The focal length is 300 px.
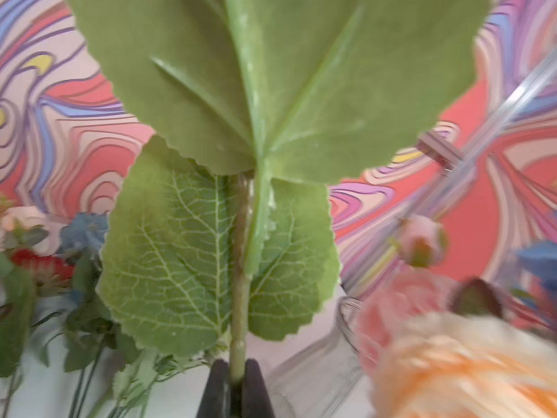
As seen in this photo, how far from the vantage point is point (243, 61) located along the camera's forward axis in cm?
5.7

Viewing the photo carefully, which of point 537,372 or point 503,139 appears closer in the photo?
point 537,372

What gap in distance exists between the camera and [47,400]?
30.3 centimetres

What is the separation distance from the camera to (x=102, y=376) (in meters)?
0.35

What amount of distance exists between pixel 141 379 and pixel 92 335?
10.4cm

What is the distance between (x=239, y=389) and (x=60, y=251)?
0.42m

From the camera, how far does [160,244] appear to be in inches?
3.12

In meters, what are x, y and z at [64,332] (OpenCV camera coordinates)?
(-0.280, 0.151, 0.354)

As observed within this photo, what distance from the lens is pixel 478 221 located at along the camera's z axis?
31.61 inches

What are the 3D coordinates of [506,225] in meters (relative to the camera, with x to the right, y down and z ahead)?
(0.498, 0.035, 0.760)

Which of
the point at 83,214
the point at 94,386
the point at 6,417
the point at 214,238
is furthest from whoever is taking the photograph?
the point at 83,214

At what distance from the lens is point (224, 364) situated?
89mm

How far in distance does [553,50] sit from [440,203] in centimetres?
37.8

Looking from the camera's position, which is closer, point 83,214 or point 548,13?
point 83,214

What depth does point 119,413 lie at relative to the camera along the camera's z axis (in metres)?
0.31

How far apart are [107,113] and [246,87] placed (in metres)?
0.52

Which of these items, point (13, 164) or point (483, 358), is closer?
point (483, 358)

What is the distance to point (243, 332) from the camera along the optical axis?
3.25 inches

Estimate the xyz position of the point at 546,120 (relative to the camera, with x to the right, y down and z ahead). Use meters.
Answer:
(0.579, -0.182, 0.764)

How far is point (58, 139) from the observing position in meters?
0.46

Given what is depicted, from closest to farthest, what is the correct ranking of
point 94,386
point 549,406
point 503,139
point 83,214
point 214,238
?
point 214,238, point 549,406, point 94,386, point 83,214, point 503,139

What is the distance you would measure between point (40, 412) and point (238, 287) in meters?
0.37

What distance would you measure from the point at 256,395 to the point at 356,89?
0.07m
